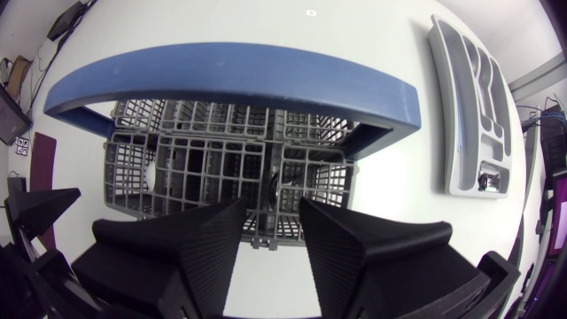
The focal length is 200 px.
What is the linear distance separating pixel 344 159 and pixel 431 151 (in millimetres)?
243

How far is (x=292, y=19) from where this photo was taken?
0.981 ft

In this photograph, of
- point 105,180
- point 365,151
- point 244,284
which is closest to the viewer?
point 365,151

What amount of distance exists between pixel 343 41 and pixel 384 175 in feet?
0.743

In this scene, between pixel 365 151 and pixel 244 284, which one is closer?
pixel 365 151

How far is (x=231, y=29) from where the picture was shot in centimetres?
29.7

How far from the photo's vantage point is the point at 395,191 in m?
0.252

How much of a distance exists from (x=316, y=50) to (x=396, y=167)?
8.55 inches

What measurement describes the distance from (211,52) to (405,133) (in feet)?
0.226

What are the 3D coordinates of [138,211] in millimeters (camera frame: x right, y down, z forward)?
(-117, 53, 138)

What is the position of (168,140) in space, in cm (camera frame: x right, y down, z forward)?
(-8.6, -0.7, 14.7)

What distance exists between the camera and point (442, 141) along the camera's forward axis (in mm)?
262

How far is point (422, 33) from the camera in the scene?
300 mm

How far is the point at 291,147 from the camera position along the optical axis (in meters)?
0.140

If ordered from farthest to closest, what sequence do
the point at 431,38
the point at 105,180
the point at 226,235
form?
the point at 431,38, the point at 105,180, the point at 226,235

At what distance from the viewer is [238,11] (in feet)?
0.997

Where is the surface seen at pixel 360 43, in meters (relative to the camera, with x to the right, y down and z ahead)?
(0.145, -0.181, 0.290)

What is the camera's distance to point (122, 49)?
30.1 centimetres

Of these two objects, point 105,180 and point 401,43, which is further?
point 401,43

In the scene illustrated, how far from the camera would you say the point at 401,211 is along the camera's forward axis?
9.72 inches

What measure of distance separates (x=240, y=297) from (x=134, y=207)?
0.650 ft

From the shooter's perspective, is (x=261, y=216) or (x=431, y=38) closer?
(x=261, y=216)

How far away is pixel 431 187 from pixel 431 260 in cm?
30.5
